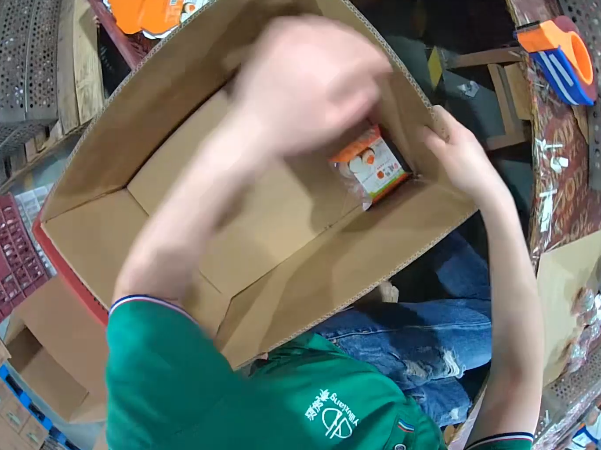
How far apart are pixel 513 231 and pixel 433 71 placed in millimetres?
620

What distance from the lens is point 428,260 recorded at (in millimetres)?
529

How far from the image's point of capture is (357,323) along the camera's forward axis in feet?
1.442

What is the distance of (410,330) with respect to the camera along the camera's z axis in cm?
41.0

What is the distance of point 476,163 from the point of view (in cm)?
24.6

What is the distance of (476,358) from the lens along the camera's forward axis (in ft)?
1.198

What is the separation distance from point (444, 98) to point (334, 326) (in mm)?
700

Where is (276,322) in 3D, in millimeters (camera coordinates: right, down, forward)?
(-34, 144, 381)

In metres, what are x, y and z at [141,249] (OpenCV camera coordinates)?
(-0.150, 0.023, 0.226)

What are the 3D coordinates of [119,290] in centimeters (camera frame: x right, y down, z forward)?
(-18.9, 6.8, 23.3)

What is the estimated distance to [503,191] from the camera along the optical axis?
0.780ft

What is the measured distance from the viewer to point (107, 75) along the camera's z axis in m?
0.602

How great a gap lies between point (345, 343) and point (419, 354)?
12.6 centimetres

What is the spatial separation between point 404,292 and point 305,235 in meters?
0.249

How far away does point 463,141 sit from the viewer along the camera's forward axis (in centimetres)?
25.3

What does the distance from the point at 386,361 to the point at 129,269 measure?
1.252 ft

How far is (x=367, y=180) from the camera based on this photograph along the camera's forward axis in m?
0.470
